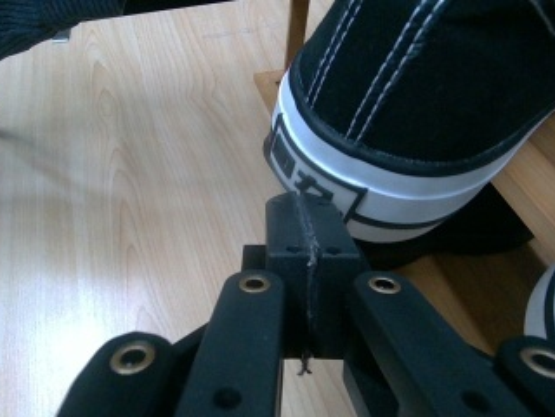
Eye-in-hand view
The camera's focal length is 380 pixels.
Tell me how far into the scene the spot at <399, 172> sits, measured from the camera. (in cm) 15.4 cm
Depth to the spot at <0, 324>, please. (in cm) 28.0 cm
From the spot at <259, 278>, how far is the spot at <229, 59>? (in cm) 45.5 cm
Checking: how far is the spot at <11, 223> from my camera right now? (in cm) 32.9 cm
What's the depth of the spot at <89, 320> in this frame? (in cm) 28.7 cm
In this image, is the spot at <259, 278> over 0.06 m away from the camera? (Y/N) Y
